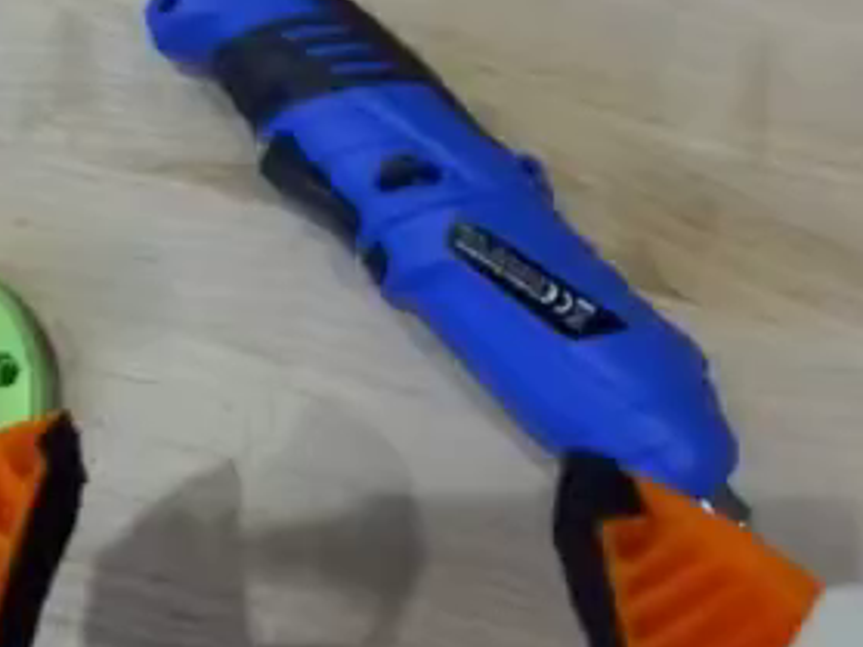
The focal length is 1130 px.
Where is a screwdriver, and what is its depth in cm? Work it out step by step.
Position in the image: (437, 190)
Edges: (389, 300), (531, 157)
Apparent size = sqrt((531 - 389)^2 + (300 - 157)^2) = 202 px
Actual size ≈ 5.5 cm
Distance = focal length * actual size / apparent size = 1130 * 5.5 / 202 = 30.8 cm
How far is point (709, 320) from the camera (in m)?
0.331
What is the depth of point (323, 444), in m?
0.326
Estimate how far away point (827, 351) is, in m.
0.329
